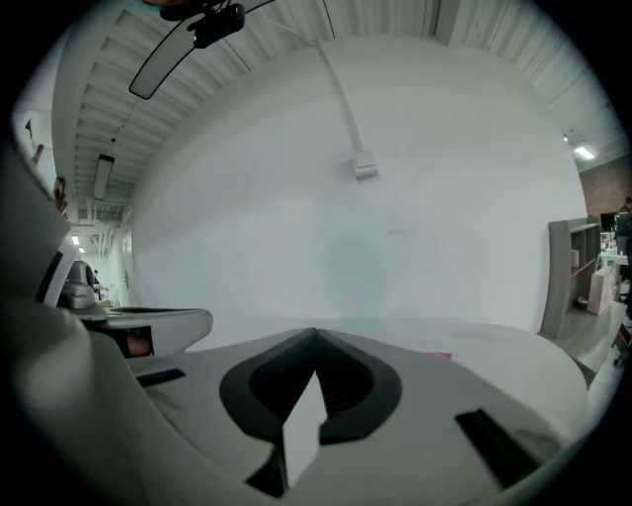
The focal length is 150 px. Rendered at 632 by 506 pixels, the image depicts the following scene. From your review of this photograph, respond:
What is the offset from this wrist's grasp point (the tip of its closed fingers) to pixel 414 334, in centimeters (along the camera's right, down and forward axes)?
(30.6, 19.4, 25.8)

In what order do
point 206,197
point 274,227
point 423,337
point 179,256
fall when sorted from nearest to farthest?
point 423,337
point 274,227
point 206,197
point 179,256

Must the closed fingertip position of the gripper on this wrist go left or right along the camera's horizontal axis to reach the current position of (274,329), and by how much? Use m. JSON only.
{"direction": "left", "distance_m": 0.155}

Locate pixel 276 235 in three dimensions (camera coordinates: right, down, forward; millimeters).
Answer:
(-166, -72, 616)

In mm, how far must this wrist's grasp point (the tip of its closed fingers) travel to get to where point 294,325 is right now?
513

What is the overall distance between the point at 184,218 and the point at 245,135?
673 millimetres

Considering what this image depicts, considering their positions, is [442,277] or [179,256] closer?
[442,277]

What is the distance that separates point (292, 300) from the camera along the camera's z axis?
1.964 ft

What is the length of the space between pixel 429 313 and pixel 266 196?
820 millimetres

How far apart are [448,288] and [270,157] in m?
0.932

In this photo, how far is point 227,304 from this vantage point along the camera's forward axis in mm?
699

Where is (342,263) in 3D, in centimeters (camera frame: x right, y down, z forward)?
(10.1, 4.0, 54.5)

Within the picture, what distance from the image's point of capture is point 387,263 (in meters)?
0.499

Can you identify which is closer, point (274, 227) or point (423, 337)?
point (423, 337)

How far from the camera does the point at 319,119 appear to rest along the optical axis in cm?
54.1

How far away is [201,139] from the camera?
0.772 metres

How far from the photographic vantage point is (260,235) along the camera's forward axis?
0.637m

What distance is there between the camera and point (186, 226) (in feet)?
2.615

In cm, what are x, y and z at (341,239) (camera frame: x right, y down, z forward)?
(9.7, -4.9, 54.4)

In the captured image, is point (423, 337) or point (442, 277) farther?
point (442, 277)

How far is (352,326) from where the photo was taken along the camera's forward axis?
1.601ft

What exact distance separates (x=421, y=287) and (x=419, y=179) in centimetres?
39.8

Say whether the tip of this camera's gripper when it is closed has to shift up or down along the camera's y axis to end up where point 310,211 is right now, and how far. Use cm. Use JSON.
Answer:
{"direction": "up", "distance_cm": 21.4}

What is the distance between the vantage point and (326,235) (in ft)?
1.832

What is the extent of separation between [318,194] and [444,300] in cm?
63.5

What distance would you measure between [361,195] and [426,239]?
0.936ft

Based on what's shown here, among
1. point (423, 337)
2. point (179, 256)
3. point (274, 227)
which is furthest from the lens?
point (179, 256)
